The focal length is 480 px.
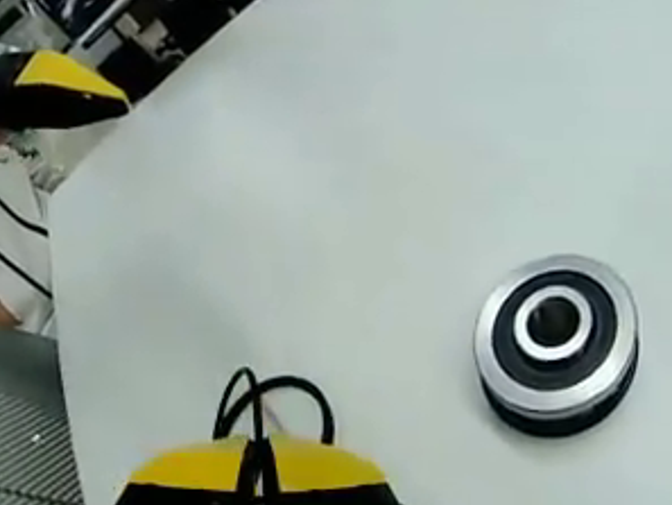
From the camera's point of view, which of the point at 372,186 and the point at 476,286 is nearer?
the point at 476,286

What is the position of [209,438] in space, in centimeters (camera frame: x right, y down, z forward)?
(-4.2, 6.7, 15.8)

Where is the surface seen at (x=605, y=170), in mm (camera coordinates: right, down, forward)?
(92, -24, 142)

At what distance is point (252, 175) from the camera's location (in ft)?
0.846

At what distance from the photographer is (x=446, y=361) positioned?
134 millimetres

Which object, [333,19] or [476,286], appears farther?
[333,19]

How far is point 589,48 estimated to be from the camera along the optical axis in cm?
17.8

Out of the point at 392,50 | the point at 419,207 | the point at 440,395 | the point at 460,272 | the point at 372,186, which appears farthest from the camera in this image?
the point at 392,50

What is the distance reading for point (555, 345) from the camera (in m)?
0.101

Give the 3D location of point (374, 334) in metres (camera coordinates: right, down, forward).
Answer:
(0.013, 0.026, 0.153)

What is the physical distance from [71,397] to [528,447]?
21.5cm

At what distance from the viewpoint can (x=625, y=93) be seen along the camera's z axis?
153 millimetres

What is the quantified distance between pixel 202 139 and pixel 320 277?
0.644ft

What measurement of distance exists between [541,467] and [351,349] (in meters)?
0.073

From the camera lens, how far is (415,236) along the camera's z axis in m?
0.170

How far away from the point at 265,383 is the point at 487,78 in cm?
16.2

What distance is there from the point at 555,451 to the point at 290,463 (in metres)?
0.064

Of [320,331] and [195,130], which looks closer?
[320,331]

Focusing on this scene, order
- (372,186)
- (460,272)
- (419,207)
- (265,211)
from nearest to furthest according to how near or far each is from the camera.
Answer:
(460,272) → (419,207) → (372,186) → (265,211)

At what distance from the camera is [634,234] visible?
0.405ft

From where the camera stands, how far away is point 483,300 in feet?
0.461

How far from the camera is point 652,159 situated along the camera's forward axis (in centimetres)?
13.3

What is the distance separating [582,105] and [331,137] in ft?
0.416
